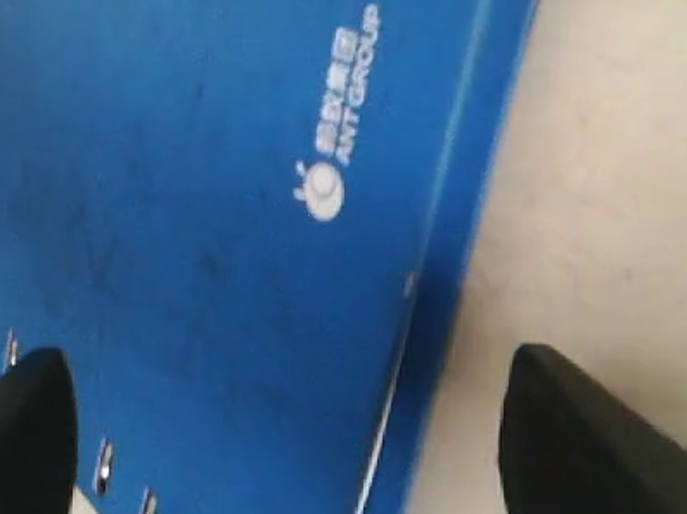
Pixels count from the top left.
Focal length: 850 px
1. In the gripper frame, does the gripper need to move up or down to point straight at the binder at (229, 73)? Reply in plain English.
To aim directly at the binder at (229, 73), the end effector must shift, in its own frame, up.
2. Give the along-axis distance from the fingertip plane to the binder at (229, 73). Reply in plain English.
The along-axis distance from the fingertips to the binder at (229, 73) works out to 6cm.
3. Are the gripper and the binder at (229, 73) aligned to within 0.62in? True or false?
False
